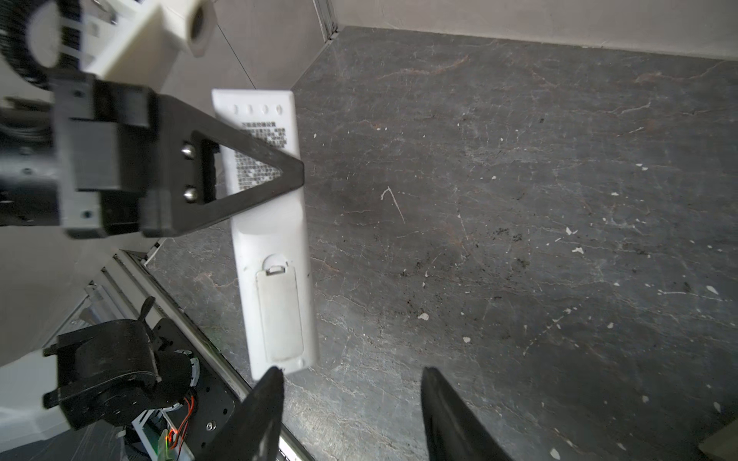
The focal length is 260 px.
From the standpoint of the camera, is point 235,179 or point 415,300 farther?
point 415,300

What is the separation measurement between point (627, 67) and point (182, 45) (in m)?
0.593

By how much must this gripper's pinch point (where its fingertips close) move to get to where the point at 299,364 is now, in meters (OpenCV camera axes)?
(-0.037, 0.038, 0.089)

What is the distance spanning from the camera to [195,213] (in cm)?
14.0

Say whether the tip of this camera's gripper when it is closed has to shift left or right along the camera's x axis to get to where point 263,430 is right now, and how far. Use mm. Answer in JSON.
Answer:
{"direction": "left", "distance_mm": 22}

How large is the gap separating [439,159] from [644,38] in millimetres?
369

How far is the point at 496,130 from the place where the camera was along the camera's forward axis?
41.2cm

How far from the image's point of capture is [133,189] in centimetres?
12.0

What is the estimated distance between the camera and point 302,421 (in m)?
0.308

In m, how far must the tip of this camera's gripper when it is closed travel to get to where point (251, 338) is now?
0.106

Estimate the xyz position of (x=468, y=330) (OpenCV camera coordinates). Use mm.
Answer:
(136, 109, 303)

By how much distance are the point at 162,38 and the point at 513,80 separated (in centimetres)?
50.9

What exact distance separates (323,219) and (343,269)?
91 mm

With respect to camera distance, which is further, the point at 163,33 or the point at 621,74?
the point at 621,74

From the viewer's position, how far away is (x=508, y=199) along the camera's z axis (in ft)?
1.176

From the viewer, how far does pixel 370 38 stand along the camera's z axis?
2.021ft

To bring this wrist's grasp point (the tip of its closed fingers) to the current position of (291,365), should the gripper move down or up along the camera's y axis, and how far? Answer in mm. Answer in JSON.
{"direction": "down", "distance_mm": 37}

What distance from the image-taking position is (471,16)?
51.7 centimetres

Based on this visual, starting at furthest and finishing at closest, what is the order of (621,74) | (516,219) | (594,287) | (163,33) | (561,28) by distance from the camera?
(561,28), (621,74), (516,219), (594,287), (163,33)

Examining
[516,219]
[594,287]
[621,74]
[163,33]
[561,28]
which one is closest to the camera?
[163,33]

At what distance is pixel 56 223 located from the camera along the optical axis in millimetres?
129

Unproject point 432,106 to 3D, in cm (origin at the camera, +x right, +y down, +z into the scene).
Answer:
(14.4, -21.2, 46.9)

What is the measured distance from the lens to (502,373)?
0.277 metres

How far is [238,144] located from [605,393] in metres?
0.381

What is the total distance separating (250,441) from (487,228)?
1.172 feet

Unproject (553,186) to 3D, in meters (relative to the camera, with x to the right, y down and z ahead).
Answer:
(0.272, -0.057, 0.350)

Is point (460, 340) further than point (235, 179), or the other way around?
point (460, 340)
